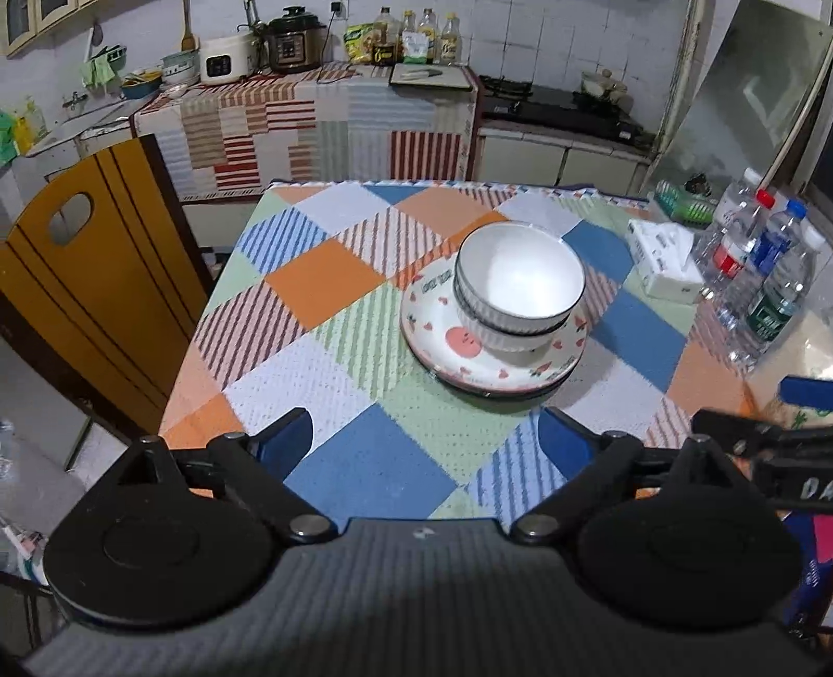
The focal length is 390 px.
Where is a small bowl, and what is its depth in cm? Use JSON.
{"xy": [501, 341], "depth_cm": 34.7}
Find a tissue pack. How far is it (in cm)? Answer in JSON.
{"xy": [660, 248], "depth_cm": 49.5}
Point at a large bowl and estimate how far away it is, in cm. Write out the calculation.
Location: (519, 276)
Edge pixels: (459, 250), (572, 307)
Span in pixels = sqrt((572 - 459)^2 + (307 - 250)^2) = 127 px
True span: about 11.4 cm
Distance from the camera = focal length * true span / span in pixels = 390 * 11.4 / 127 = 35.0 cm
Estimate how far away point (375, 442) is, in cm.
35.3
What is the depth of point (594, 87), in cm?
125.9
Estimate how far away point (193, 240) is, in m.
0.624
